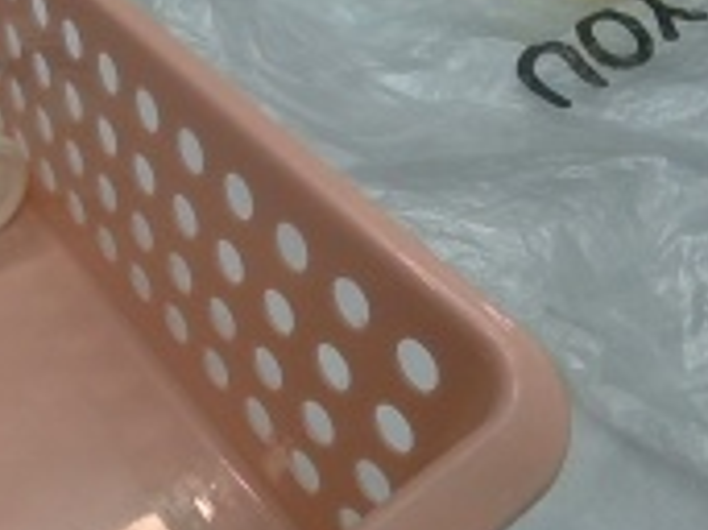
<question>Which is more close to camera, the point at (47, 445) or the pink perforated basket @ (333, 362)?</question>
<answer>the pink perforated basket @ (333, 362)</answer>
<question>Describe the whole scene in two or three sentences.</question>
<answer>A pink plastic basket with perforated sides fills the left and lower part of the view, with its rounded corner at the lower right. Beside it is wrinkled, translucent whitish plastic with some black letters at the top right. A pale rounded object is partly visible at the left edge, and the image is a bit blurry.</answer>
<question>Tell me if the point at (10, 171) is beyond 30 cm from the camera. Return a boolean.</question>
<answer>false</answer>
<question>depth check: the point at (279, 47) beyond the point at (440, 440)? Return a boolean.</question>
<answer>true</answer>
<question>is the camera less than 33 cm away from the point at (337, 490)
Return a boolean.</question>
<answer>true</answer>
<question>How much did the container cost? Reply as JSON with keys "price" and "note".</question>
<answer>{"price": null, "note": "can't tell the price from the photo"}</answer>
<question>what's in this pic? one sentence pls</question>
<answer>A close-up of the corner of a pink plastic basket with rows of oval holes, next to a crinkled whitish plastic sheet or bag with dark lettering.</answer>
